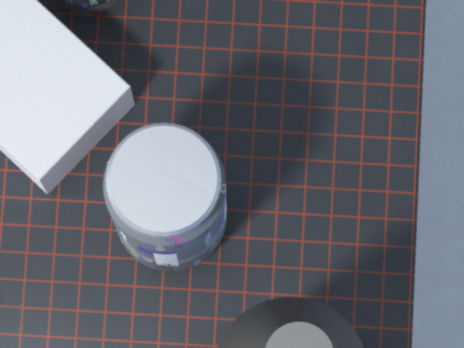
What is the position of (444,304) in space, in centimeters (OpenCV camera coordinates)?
(19.7, 12.1, 179.5)

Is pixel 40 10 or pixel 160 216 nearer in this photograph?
pixel 160 216

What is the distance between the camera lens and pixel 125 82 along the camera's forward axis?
1.104 meters

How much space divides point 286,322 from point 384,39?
300mm

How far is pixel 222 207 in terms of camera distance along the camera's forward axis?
1.037 meters

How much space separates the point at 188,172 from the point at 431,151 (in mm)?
839

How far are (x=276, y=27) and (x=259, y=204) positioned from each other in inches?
4.24

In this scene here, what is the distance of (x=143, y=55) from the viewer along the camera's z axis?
1.160 m

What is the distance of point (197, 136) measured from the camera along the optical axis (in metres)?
1.011

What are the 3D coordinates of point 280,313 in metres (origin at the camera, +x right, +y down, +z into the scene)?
(0.023, 0.066, 0.925)

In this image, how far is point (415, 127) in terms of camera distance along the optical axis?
1153mm

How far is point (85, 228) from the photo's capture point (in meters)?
1.143

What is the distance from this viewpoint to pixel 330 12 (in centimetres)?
116.5

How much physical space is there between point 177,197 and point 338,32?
20.6 centimetres

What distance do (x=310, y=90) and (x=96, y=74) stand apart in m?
0.135

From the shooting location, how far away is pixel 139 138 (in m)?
1.010

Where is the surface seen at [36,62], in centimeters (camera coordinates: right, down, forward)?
(-11.1, -6.3, 110.5)

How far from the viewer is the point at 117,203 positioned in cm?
100.4

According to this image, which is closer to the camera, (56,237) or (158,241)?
(158,241)

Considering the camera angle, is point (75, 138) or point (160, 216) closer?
point (160, 216)

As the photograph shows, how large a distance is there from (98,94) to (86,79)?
11 millimetres
